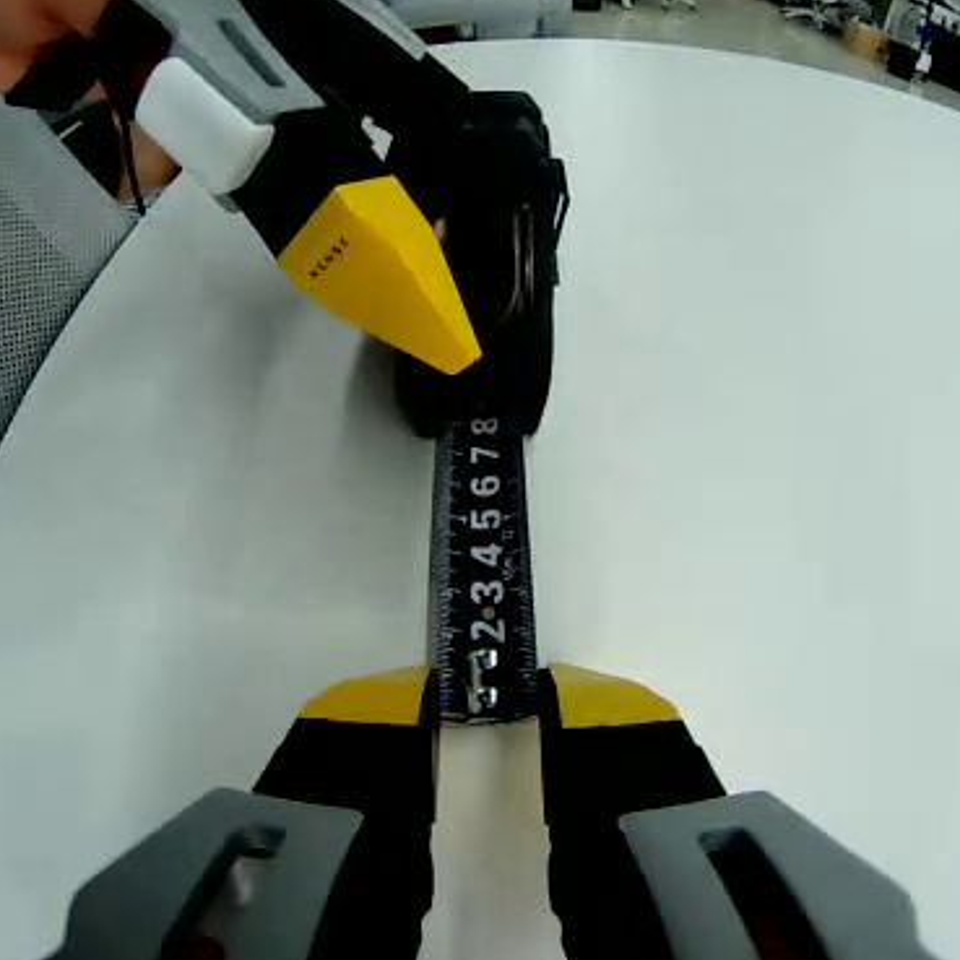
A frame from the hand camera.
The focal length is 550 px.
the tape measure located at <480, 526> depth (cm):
13
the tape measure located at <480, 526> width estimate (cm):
2
